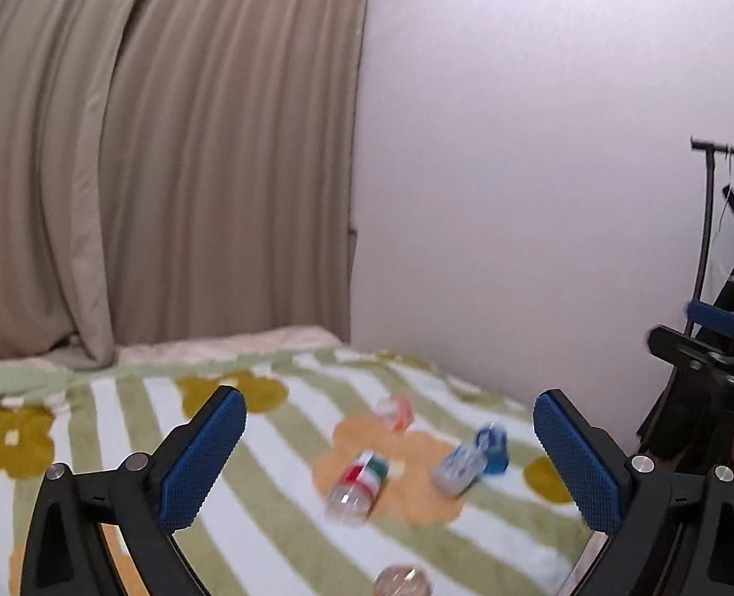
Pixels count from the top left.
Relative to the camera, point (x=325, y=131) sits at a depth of 114 cm.
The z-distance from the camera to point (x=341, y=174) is 122 cm.
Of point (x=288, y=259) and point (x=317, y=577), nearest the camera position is point (x=317, y=577).
